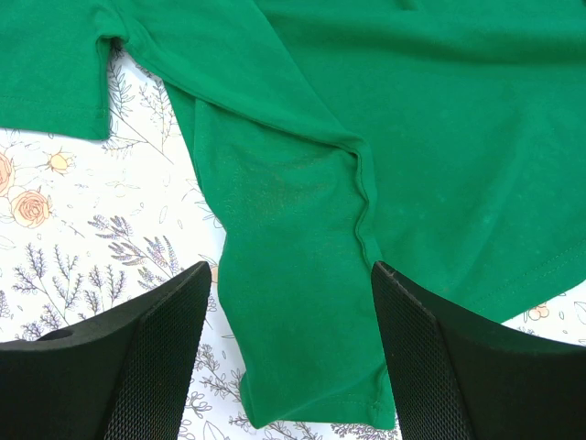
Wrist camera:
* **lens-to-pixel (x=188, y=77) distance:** 24.6 centimetres
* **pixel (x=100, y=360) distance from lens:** 6.6 centimetres
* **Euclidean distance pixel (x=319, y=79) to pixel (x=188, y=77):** 9.0 centimetres
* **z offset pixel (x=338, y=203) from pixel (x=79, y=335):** 16.4 centimetres
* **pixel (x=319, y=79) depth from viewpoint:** 24.5 centimetres
